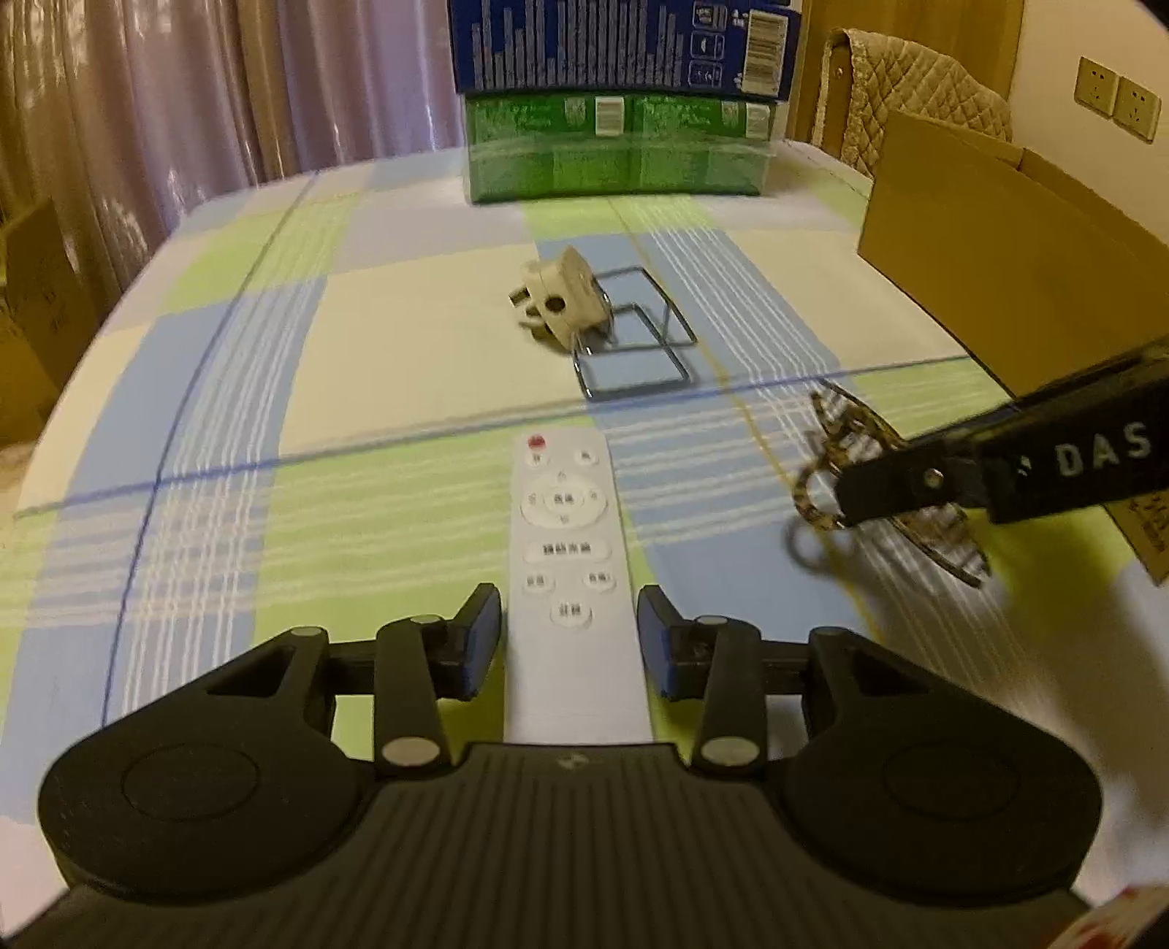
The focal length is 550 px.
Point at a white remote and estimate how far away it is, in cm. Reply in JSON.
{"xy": [574, 657], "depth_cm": 15.2}
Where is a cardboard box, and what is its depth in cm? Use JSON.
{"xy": [980, 268], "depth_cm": 25.7}
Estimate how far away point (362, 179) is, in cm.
46.5
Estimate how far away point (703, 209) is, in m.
0.407
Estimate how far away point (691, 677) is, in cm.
9.9
